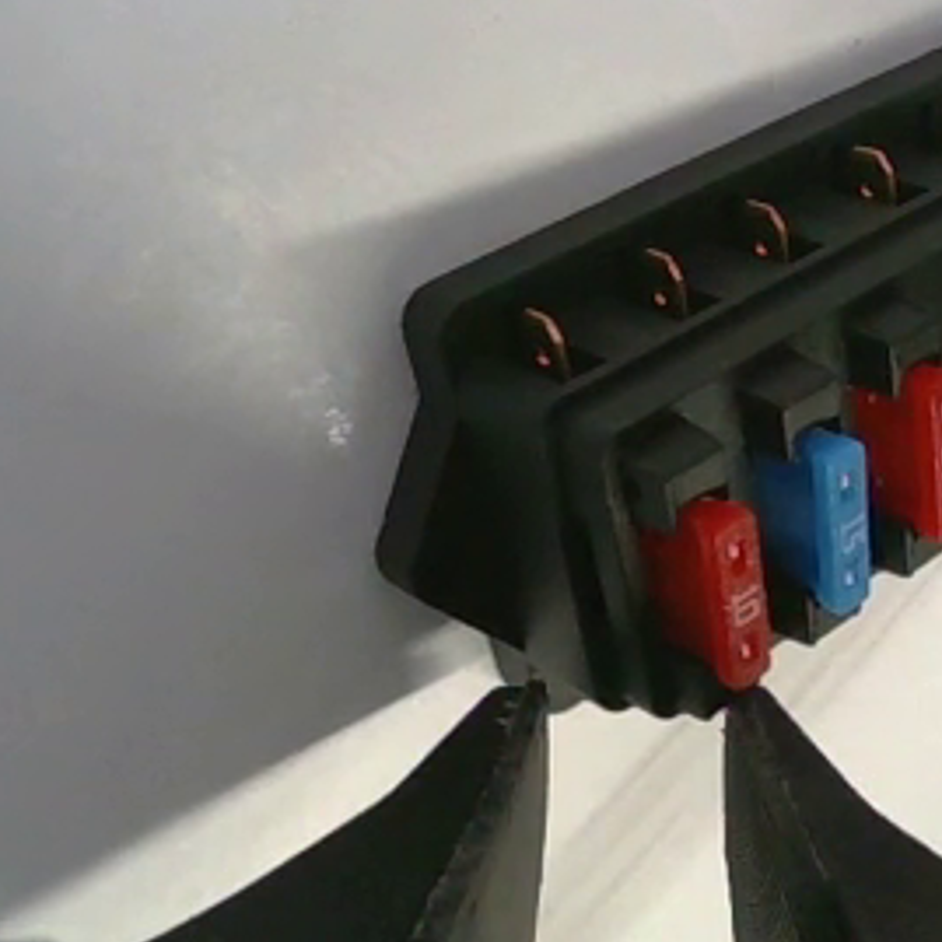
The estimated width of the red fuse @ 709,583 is 11 millimeters.
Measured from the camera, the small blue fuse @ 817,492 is 130 millimeters away.
